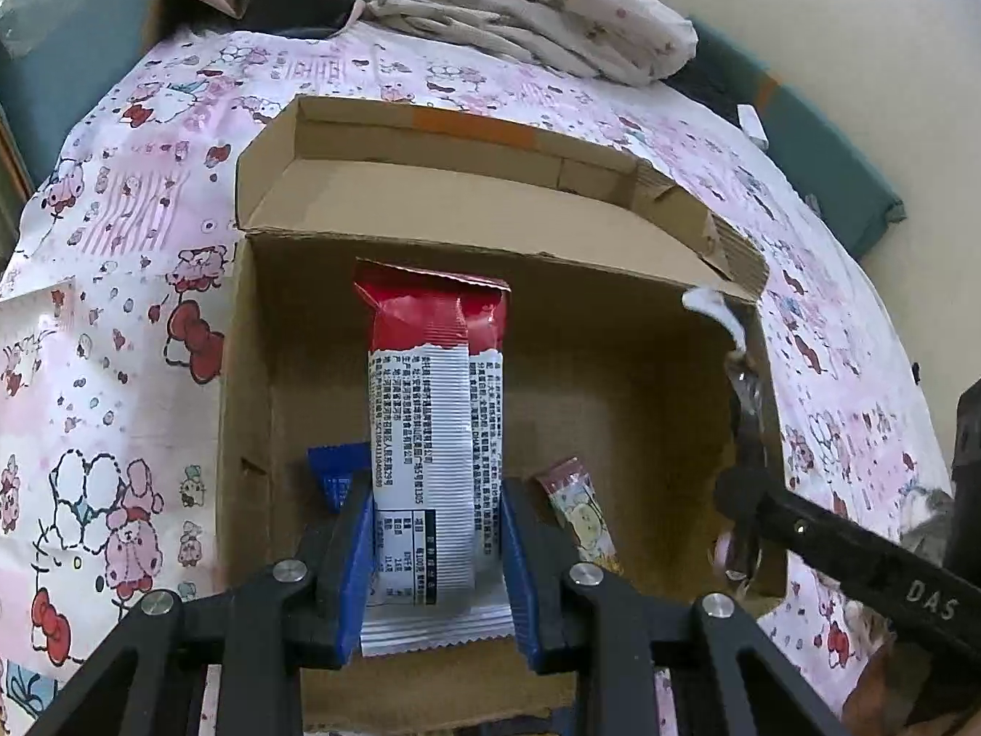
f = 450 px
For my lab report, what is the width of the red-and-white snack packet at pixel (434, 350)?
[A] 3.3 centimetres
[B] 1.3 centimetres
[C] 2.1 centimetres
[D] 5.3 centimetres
A
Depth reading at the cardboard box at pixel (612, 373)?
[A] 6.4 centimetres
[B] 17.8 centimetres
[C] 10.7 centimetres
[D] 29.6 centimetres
D
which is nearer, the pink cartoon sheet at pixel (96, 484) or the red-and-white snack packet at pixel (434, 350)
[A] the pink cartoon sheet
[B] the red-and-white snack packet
B
